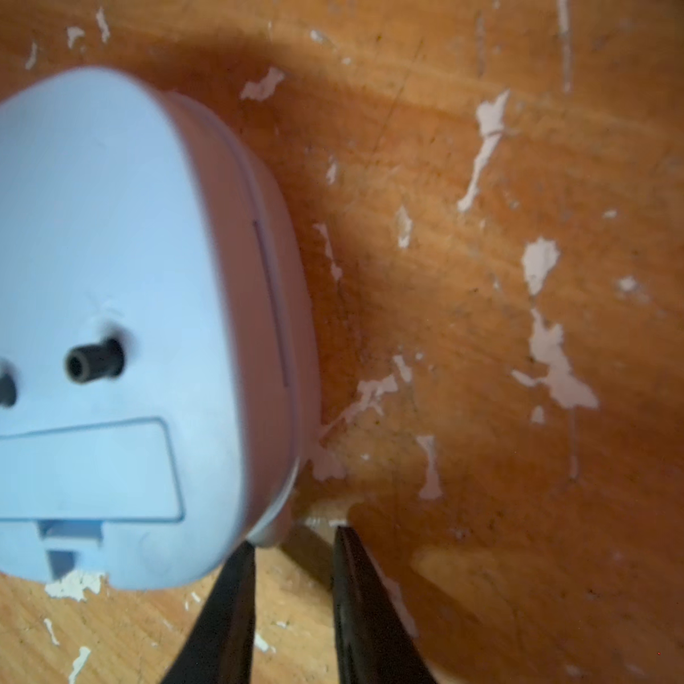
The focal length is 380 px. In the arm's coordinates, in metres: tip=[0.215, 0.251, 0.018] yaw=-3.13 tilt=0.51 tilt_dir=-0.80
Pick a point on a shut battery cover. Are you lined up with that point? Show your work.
Shut battery cover: at (73, 468)
Going straight down, the gripper lands at: (308, 538)
Error right in the picture ≈ -0.037 m
Error up in the picture ≈ 0.027 m
Picture right, in the arm's axes = (cos(yaw), sin(yaw)) = (cos(-3.13), sin(-3.13)) = (-1.000, -0.012)
Picture up, in the arm's axes = (-sin(yaw), cos(yaw)) = (0.012, -1.000)
Move = error right * picture right + error up * picture up = -0.037 * (-1.000, -0.012) + 0.027 * (0.012, -1.000) = (0.037, -0.027) m
Goal = tip + move = (0.215, 0.251) + (0.037, -0.027) = (0.252, 0.224) m
Length of the move = sqrt(0.037^2 + (-0.027)^2) = 0.046 m
Lined up (within 0.02 m)? 0.046 >= 0.02, so no
